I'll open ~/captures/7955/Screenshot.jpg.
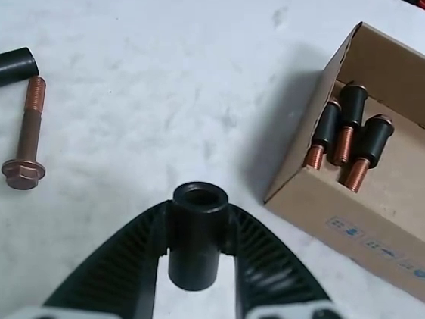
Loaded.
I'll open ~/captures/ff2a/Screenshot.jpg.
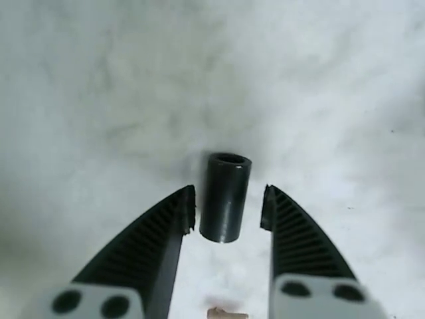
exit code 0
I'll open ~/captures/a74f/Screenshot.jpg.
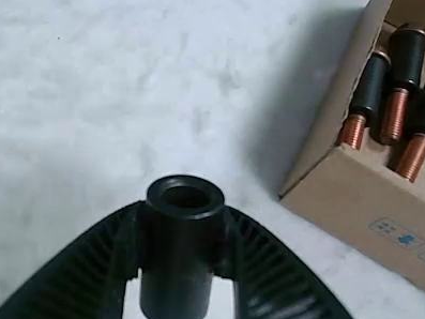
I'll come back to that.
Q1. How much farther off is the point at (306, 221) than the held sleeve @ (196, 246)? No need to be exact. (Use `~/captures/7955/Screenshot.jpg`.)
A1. 80 mm.

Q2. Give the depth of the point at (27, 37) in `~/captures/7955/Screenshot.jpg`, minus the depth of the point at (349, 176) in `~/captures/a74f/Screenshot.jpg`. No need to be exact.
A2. 76 mm.

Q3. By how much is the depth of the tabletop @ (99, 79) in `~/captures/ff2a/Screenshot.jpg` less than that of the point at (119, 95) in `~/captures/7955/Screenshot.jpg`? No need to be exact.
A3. 116 mm.

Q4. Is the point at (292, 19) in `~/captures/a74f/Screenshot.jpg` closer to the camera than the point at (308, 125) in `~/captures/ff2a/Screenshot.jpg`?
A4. No.

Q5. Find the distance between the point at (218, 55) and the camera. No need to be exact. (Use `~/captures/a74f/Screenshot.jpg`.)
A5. 250 mm.

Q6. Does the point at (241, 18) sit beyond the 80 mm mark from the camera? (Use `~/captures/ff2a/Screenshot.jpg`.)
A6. Yes.

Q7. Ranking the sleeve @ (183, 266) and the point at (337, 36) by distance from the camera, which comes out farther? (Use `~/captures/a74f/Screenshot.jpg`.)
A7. The point at (337, 36).

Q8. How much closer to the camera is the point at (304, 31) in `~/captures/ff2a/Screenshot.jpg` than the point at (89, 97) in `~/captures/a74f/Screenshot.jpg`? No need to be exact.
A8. 98 mm.

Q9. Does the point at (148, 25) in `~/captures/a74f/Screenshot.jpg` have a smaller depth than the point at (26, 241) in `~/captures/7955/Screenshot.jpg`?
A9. No.

